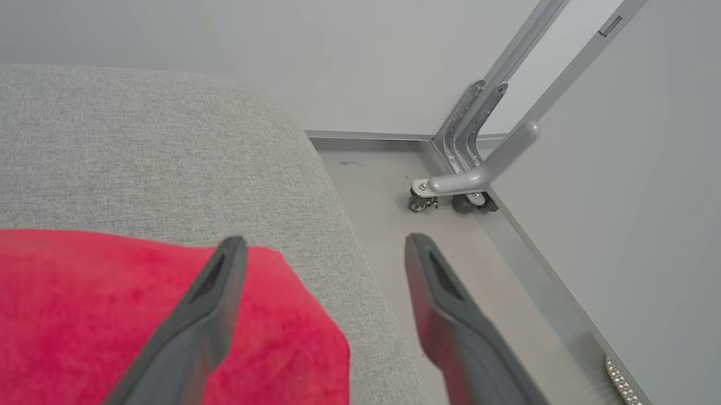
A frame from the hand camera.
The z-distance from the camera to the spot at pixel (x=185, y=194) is 254 millimeters.
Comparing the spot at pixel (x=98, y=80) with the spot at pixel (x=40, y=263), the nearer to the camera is the spot at pixel (x=40, y=263).
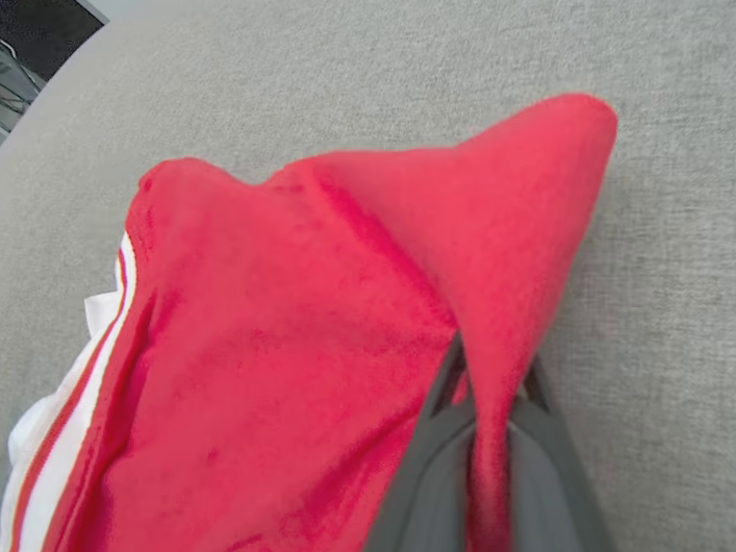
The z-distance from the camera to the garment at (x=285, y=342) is 160 millimeters.
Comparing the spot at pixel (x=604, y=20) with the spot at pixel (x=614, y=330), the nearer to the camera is the spot at pixel (x=614, y=330).
